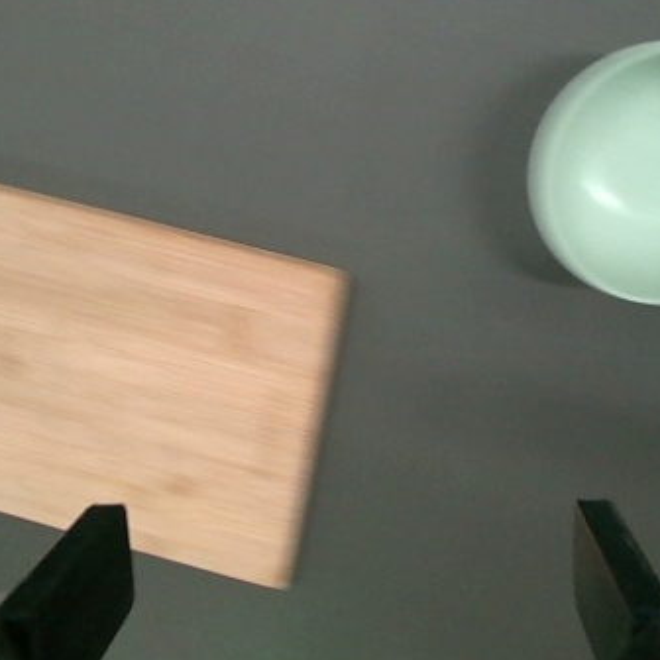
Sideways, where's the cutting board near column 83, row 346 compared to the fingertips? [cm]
From here, 20.2 cm left.
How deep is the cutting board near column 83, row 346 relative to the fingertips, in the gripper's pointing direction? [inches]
The cutting board near column 83, row 346: 13.3 in.
